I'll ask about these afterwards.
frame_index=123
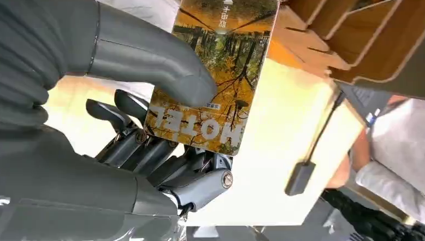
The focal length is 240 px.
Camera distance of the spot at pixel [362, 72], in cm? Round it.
About 20 cm.
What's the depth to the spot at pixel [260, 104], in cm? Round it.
About 32 cm.
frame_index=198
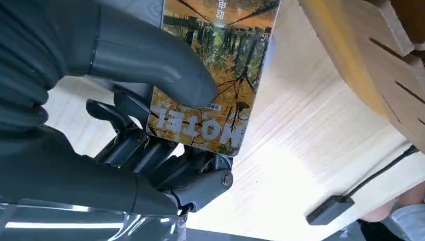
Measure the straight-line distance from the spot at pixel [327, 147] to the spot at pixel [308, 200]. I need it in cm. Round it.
About 13 cm.
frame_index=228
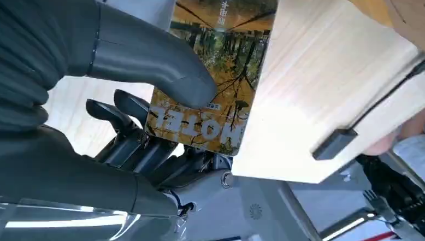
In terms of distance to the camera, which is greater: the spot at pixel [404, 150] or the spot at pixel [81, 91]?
The spot at pixel [404, 150].
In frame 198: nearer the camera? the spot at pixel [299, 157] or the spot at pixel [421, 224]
The spot at pixel [299, 157].
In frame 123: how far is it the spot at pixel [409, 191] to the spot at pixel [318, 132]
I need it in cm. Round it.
About 54 cm.
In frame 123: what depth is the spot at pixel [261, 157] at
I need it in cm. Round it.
About 38 cm.
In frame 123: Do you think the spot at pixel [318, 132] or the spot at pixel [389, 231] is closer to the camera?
The spot at pixel [318, 132].
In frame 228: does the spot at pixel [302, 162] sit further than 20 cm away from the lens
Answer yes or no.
Yes.
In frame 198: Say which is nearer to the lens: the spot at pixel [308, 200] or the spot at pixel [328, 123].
The spot at pixel [328, 123].
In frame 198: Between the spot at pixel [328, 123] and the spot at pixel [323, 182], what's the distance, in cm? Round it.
About 13 cm.
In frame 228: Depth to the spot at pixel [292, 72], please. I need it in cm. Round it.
About 25 cm.
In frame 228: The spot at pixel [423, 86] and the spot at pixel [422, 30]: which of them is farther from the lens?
The spot at pixel [423, 86].
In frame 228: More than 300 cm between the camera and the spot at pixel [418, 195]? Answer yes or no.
No.
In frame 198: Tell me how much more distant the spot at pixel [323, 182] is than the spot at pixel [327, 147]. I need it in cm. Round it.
About 6 cm.
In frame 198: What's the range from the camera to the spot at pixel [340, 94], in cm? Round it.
About 23 cm.
